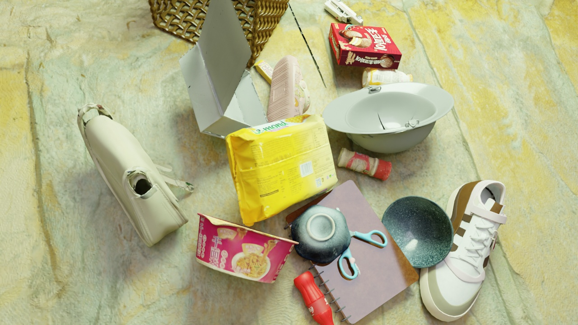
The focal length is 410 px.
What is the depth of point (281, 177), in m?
0.702
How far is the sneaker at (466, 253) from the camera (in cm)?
77.4
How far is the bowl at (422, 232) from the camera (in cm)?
79.4
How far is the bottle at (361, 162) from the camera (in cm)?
85.7
